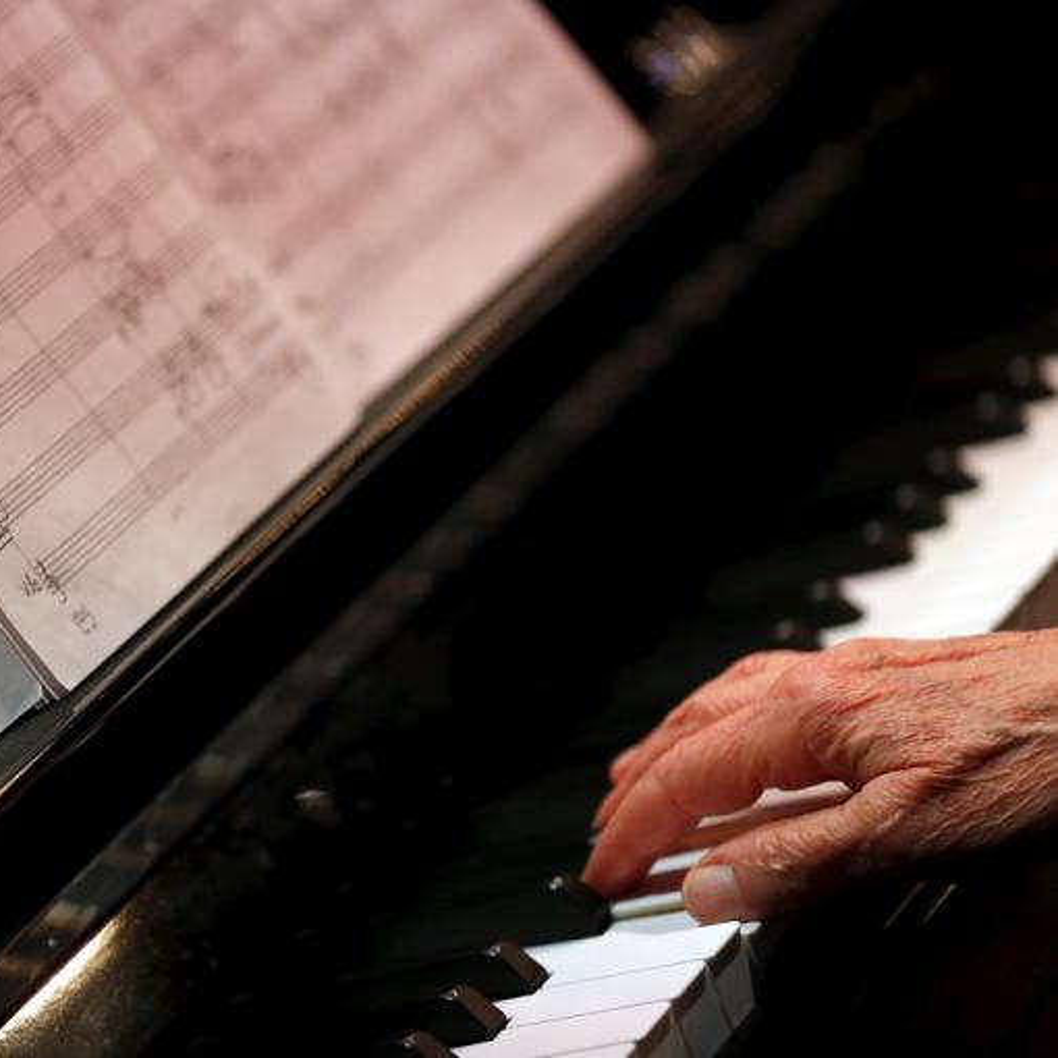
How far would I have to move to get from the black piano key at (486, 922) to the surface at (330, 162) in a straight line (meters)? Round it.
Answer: about 0.22 m
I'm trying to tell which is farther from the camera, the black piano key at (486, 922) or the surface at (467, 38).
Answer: the surface at (467, 38)
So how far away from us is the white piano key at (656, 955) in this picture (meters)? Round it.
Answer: about 0.60 m
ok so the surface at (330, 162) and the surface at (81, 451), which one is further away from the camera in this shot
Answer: the surface at (330, 162)
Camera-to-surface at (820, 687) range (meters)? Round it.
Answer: about 0.61 m
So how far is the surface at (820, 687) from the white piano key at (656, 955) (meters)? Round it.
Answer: about 0.07 m
